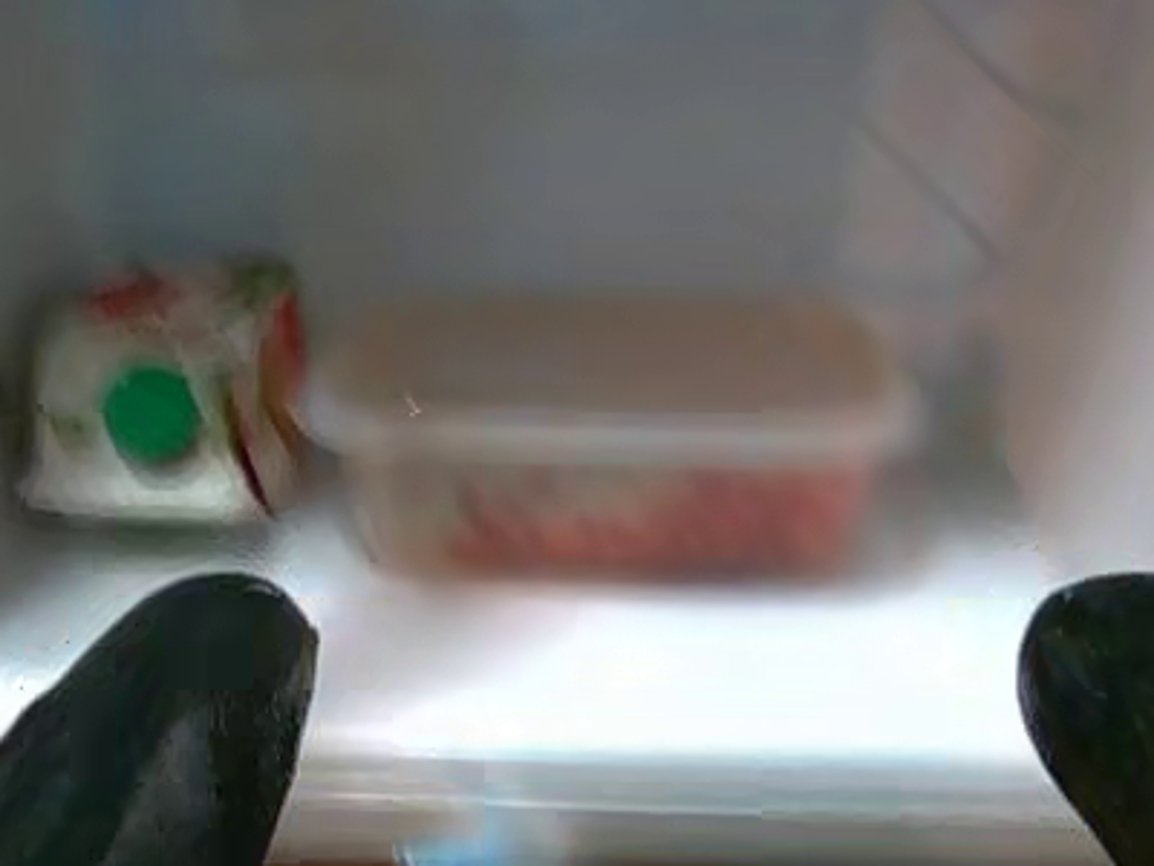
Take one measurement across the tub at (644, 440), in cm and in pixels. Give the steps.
True span ≈ 17.5 cm
Opposite edges: (315, 440), (904, 440)
Span in pixels = 904 - 315 = 589 px
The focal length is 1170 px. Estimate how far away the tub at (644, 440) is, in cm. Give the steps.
Depth = focal length · true span / span in pixels = 1170 · 17.5 / 589 = 34.8 cm
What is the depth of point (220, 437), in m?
0.359
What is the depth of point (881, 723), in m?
0.322
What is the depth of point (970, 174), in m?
0.417
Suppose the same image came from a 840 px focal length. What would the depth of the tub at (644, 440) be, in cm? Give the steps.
Depth = focal length · true span / span in pixels = 840 · 17.5 / 589 = 25.0 cm
